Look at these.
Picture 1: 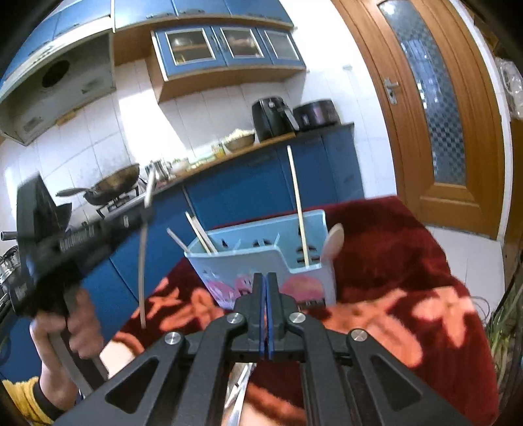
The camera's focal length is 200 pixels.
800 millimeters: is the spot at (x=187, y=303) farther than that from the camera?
no

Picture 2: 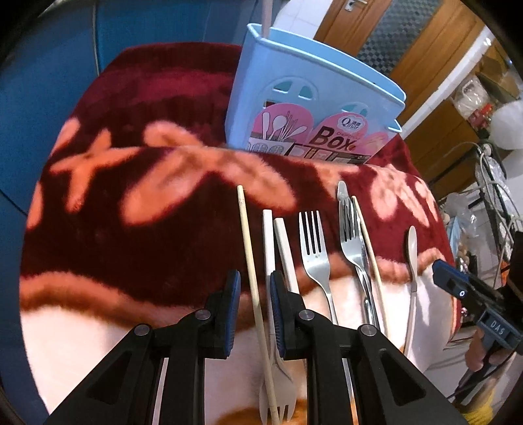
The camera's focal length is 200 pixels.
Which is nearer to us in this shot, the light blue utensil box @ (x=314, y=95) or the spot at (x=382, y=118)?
the light blue utensil box @ (x=314, y=95)

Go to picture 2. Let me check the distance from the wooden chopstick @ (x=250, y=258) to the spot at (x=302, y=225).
50 millimeters

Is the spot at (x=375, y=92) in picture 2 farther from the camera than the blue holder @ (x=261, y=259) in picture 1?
no

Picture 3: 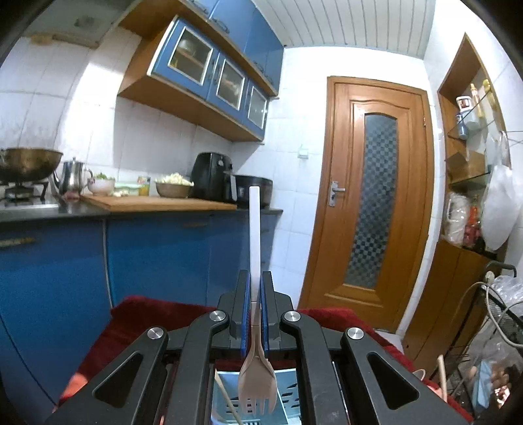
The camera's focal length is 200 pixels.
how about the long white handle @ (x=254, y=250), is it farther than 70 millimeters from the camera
yes

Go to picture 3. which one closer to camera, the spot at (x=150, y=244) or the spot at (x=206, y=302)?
the spot at (x=150, y=244)

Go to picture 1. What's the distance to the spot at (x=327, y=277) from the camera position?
220 millimeters

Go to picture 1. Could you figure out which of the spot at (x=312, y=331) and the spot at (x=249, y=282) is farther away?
the spot at (x=249, y=282)

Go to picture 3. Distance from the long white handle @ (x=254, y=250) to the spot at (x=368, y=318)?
1585 millimeters

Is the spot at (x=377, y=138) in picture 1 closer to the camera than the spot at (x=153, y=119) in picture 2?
no

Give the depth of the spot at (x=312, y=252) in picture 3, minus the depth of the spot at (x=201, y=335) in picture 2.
1366 millimeters

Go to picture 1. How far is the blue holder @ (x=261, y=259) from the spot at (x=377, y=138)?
1390 millimeters

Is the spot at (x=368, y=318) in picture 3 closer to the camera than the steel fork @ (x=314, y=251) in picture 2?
no

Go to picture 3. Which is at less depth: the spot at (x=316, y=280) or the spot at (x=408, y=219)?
the spot at (x=408, y=219)

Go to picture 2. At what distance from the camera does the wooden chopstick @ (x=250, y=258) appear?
135 millimeters

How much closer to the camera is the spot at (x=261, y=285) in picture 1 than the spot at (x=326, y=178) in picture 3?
1250 millimeters

